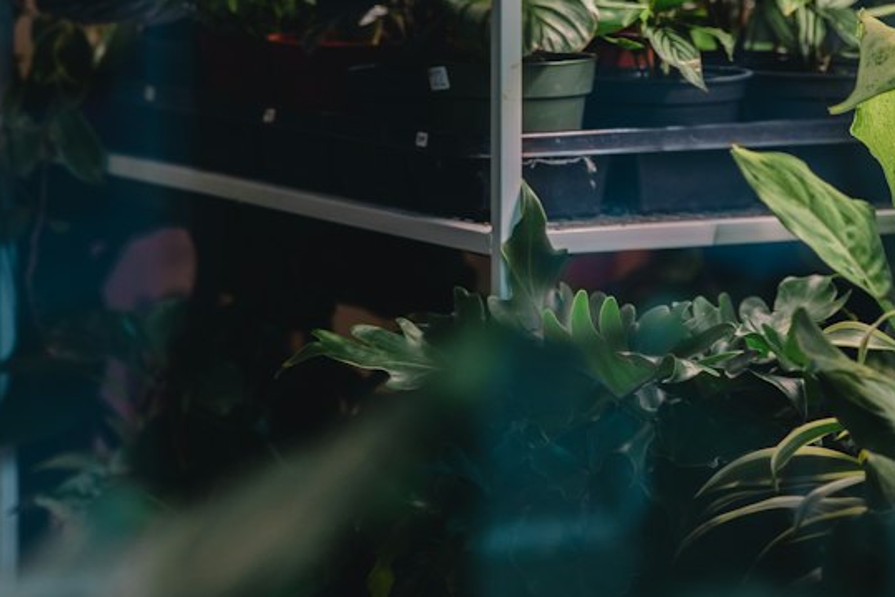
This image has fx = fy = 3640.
The black plastic pot at x=667, y=97 sits 255 cm from the camera.
